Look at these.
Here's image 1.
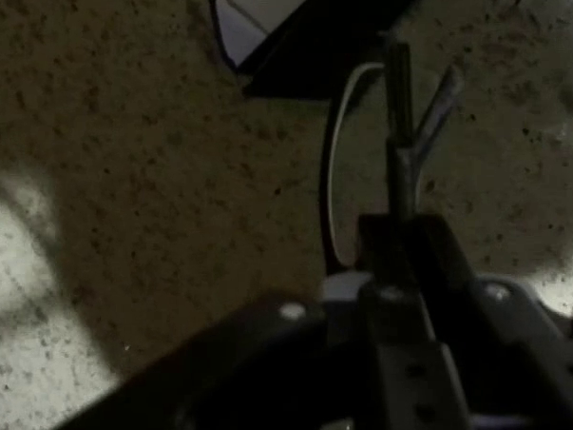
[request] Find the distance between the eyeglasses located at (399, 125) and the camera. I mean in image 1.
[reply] 179 mm.
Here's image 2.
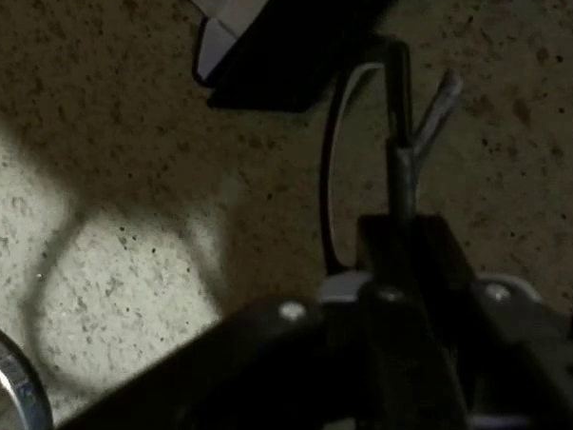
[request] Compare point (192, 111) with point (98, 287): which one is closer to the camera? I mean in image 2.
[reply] Point (192, 111).
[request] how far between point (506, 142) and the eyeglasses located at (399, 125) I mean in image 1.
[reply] 95 mm.
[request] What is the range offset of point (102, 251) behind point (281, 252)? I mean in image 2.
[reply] 58 mm.
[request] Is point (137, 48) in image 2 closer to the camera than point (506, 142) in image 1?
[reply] No.
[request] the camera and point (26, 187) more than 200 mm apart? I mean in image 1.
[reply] Yes.
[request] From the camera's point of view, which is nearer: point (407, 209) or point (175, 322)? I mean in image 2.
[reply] Point (407, 209).
